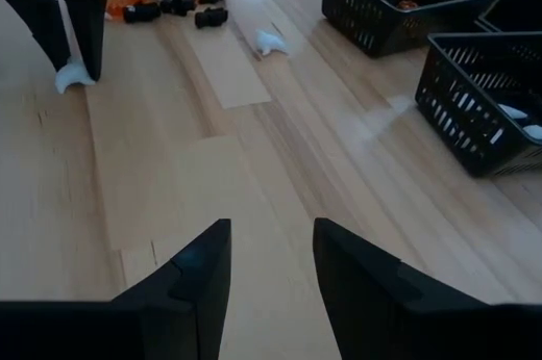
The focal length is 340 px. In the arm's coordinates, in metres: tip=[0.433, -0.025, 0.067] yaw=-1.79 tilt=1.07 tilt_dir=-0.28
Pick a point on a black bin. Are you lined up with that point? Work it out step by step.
Black bin: pixel (494, 73)
Spot straight below the gripper: (244, 309)
Offset right in the image ≈ 0.218 m
Offset up in the image ≈ 0.202 m
Image right, in the arm's axes = (cos(yaw), sin(yaw)) = (cos(-1.79), sin(-1.79)) = (-0.217, -0.976)
Image up, in the arm's axes = (-sin(yaw), cos(yaw)) = (0.976, -0.217)
Move = offset right × image right + offset up × image up = 0.218 × (-0.217, -0.976) + 0.202 × (0.976, -0.217) = (0.150, -0.257) m
New position = tip + move = (0.433, -0.025) + (0.150, -0.257) = (0.583, -0.282) m
Length of the move = √(0.150² + (-0.257)²) = 0.298 m
Lined up (within 0.02 m)? 0.298 ≥ 0.02, so no
